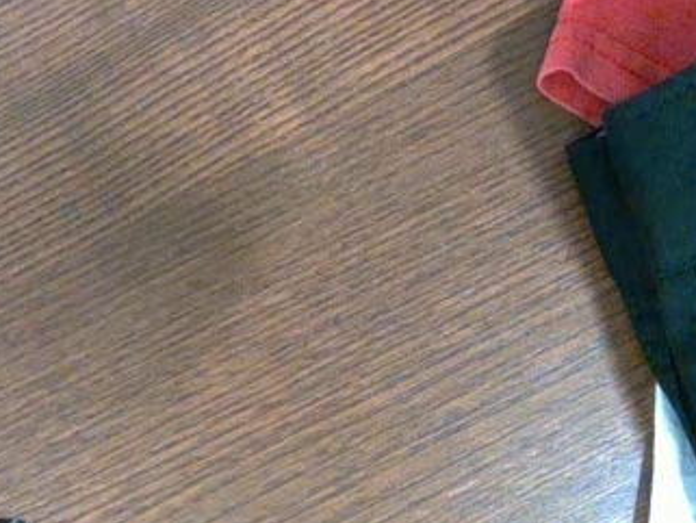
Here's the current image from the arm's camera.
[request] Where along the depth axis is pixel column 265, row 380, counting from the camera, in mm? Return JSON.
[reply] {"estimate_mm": 191}
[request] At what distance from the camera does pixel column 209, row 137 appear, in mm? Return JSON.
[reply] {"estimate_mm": 196}
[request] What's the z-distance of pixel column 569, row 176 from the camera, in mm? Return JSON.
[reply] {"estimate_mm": 193}
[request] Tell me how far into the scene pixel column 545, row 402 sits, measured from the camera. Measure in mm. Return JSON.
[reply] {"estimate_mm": 189}
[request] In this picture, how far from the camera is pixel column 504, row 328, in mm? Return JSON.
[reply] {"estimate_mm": 191}
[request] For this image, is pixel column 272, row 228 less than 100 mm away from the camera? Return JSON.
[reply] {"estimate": false}
